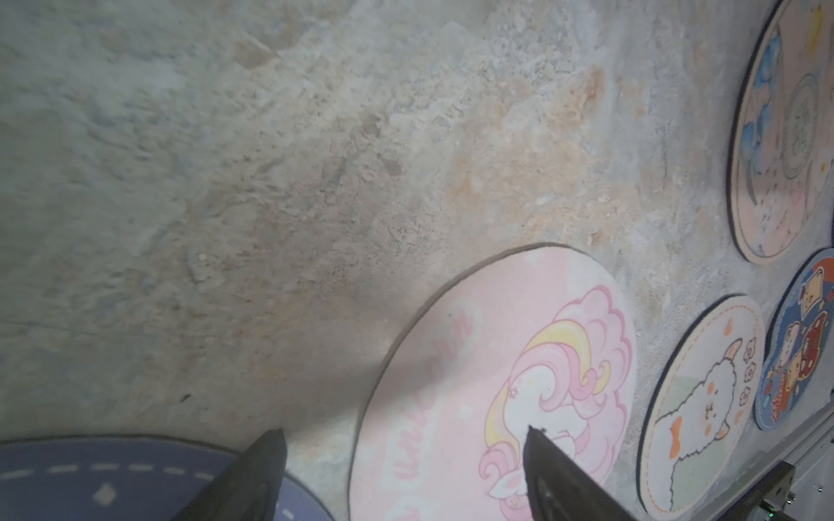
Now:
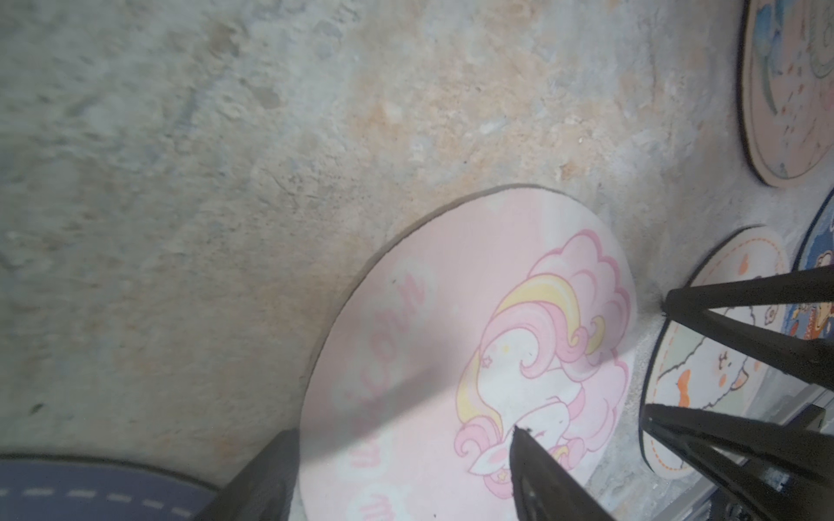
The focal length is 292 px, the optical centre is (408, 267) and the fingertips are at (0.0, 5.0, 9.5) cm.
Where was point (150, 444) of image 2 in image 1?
[257, 438]
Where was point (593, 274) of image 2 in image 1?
[604, 323]
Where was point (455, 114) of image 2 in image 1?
[520, 189]
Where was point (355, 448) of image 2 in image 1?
[399, 459]
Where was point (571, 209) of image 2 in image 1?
[591, 267]
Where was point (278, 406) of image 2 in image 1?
[357, 414]
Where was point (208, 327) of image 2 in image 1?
[319, 342]
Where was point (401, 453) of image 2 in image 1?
[435, 469]
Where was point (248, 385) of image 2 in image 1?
[339, 394]
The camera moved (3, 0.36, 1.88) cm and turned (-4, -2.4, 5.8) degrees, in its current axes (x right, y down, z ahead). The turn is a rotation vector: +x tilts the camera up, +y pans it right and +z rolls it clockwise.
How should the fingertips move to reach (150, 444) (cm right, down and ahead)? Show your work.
In image 1: (257, 438)
Lens distortion: small
Corrected for the turn = (257, 438) rotated by (4, 2.4, -5.8) degrees = (293, 422)
Disparity in x = 293 - 150 = 143 px
Pixels from centre = 293 - 408 = -115 px
Depth = (focal length × move right - pixels from centre × move ahead) / disparity = (292 × 3 - (-115) × 1.88) / 143 = (876 - (-216.2)) / 143 = 1092.2 / 143 = 7.6 cm
Right of the camera ≈ -6.8 cm
Down from the camera ≈ 4.3 cm
Offset = (right, down, depth) - fingertips = (-6.8, 4.3, 7.6) - (0.0, 5.0, 9.5) = (-6.8, -0.7, -1.9) cm
Would closing now pinch that exact spot? no
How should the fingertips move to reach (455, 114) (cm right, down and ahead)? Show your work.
In image 1: (520, 189)
Lens distortion: small
Corrected for the turn = (520, 189) rotated by (4, 2.4, -5.8) degrees = (527, 153)
Disparity in x = 527 - 455 = 72 px
Pixels from centre = 527 - 408 = 119 px
Depth = (focal length × move right - pixels from centre × move ahead) / disparity = (292 × 3 - 119 × 1.88) / 72 = (876 - 223.72) / 72 = 652.28 / 72 = 9.1 cm
Right of the camera ≈ 1.5 cm
Down from the camera ≈ -4.5 cm
Offset = (right, down, depth) - fingertips = (1.5, -4.5, 9.1) - (0.0, 5.0, 9.5) = (1.5, -9.5, -0.4) cm
Would closing now pinch that exact spot? no
